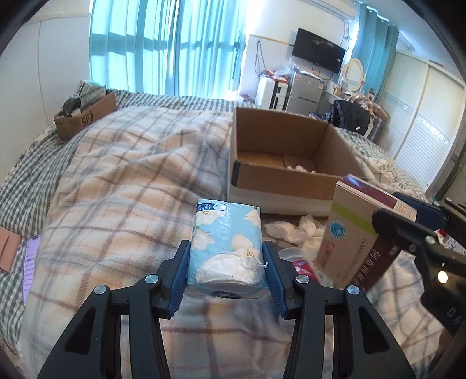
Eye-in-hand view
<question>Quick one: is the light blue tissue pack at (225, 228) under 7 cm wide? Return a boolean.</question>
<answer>True</answer>
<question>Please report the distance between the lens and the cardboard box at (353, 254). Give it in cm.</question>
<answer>Approximately 11.9 cm.</answer>
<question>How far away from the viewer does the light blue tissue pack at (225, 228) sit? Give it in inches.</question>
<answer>Approximately 4.6 in.</answer>
